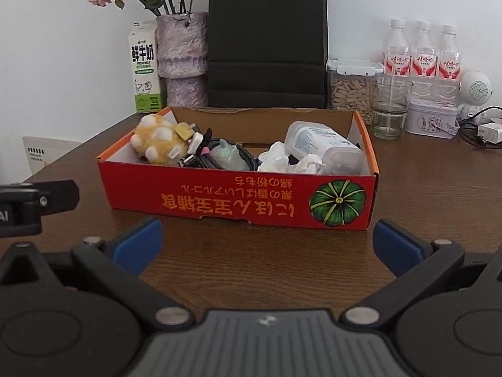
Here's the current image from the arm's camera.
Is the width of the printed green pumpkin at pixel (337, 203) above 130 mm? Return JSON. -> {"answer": false}
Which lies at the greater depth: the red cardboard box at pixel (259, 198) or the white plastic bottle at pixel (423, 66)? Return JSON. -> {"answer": "white plastic bottle"}
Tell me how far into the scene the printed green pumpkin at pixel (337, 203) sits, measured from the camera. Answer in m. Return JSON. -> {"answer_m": 0.33}
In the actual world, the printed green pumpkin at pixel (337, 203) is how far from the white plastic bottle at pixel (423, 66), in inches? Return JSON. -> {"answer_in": 18}
